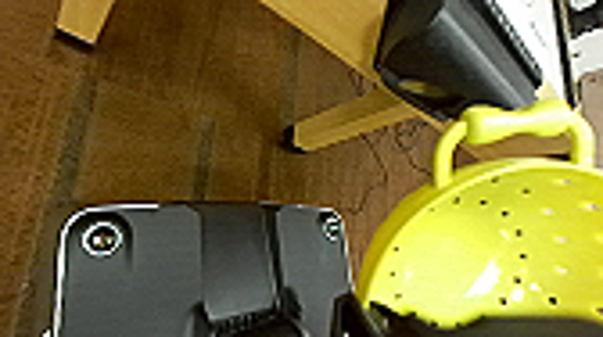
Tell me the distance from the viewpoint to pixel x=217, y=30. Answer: 1082 millimetres from the camera.
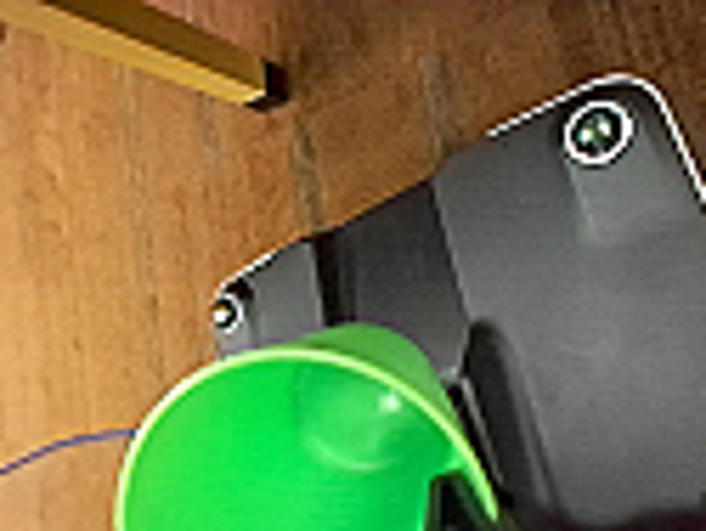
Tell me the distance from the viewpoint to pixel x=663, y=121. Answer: 405 millimetres from the camera.
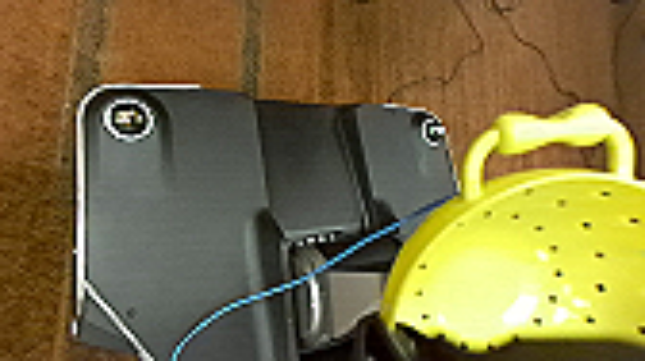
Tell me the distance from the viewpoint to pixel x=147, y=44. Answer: 734 millimetres from the camera.
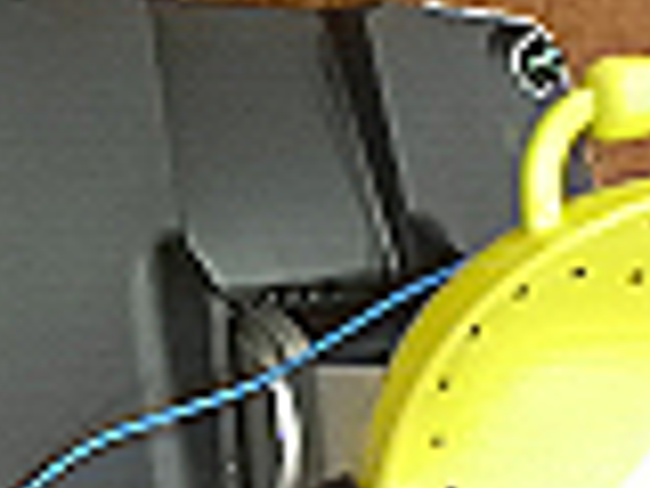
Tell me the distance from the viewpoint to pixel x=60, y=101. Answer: 450 millimetres from the camera.
